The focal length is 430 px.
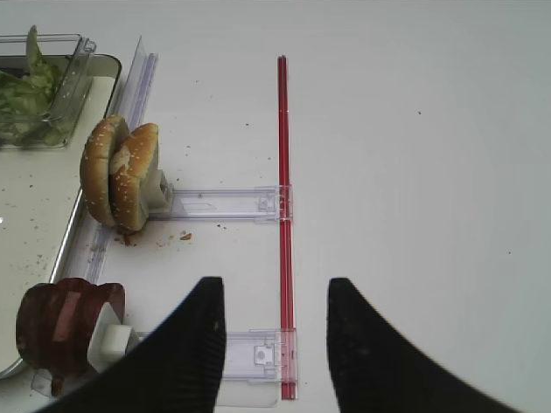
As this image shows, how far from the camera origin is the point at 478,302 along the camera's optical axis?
1.120 feet

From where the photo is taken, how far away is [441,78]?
49.0 centimetres

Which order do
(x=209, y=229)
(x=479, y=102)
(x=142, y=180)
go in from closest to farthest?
(x=142, y=180)
(x=209, y=229)
(x=479, y=102)

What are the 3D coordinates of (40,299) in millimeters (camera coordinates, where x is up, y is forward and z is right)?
(-58, 273, -148)

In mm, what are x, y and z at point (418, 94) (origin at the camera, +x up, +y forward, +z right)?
(125, 476, 160)

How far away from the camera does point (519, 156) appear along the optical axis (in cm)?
42.4

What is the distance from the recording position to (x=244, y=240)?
37.6 centimetres

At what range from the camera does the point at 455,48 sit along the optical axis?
52.1cm

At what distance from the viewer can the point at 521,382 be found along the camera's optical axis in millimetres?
310

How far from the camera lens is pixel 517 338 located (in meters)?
0.33

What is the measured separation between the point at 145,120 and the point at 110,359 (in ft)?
0.86

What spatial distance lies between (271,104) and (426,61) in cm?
19.8

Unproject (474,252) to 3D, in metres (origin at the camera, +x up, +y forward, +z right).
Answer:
(-0.039, 0.366, 0.169)

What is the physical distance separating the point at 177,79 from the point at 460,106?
0.32 metres

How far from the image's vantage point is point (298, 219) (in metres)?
0.38

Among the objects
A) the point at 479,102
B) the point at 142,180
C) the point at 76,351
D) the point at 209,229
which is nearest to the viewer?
the point at 76,351

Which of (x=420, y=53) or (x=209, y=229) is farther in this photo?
(x=420, y=53)

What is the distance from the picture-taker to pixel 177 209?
15.42 inches

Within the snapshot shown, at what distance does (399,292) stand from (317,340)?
280mm

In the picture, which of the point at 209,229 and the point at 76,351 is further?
the point at 209,229

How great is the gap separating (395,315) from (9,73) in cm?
45.2

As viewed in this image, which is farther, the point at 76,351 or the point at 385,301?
the point at 385,301

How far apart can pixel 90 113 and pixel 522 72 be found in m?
0.49
